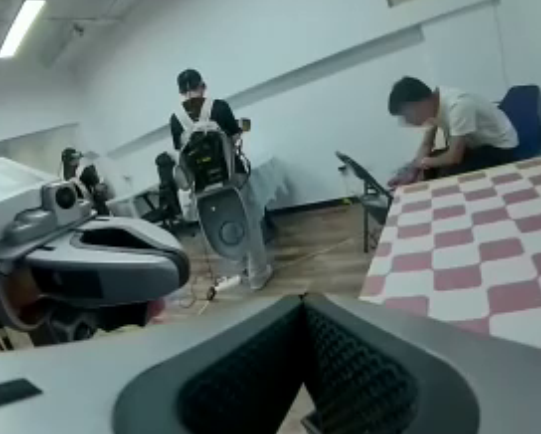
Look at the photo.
The point at (x=257, y=168) closer than 5 m to the lens?
A) Yes
B) No
=> A
how far away is the point at (x=50, y=158) from the point at (x=237, y=62)
A) 6.75 m
B) 9.60 m
C) 4.75 m
D) 3.34 m
=> D
How far back from the lens is the point at (x=386, y=227)?
A) 0.41 m
B) 0.76 m
=> B
Looking at this photo, what's the depth of the point at (x=341, y=134)?
A) 1.59 m
B) 0.93 m
C) 2.73 m
D) 4.67 m
=> C
